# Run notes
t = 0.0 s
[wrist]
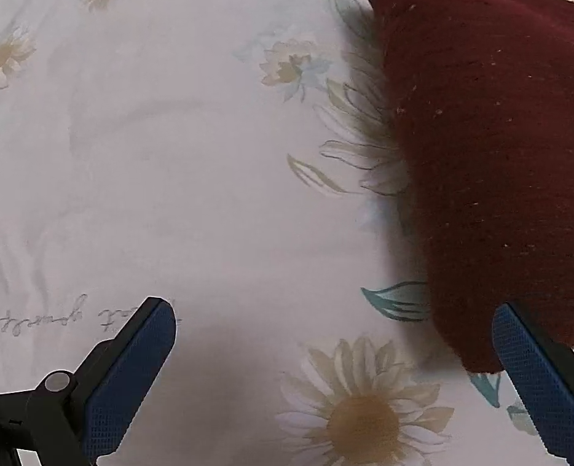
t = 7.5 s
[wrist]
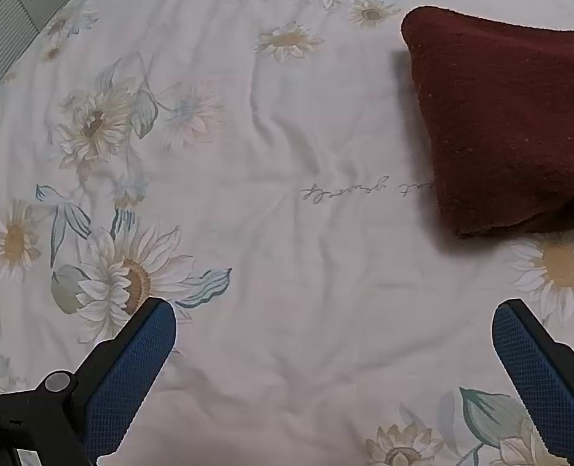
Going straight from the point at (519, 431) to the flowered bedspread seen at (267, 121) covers 35.2 cm.
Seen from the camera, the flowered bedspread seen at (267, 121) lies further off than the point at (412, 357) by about 11.3 cm.
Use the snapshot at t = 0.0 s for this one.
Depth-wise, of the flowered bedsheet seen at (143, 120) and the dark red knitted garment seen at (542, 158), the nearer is the dark red knitted garment.
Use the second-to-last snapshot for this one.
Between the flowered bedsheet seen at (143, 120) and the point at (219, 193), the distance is 7.1 cm.
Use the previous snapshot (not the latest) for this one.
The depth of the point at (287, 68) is 22.4 cm.
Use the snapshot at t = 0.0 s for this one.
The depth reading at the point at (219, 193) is 20.7 cm.
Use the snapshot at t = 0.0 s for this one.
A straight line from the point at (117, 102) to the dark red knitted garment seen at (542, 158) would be 24.2 cm long.
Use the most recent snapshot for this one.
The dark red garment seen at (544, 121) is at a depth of 23.0 cm.
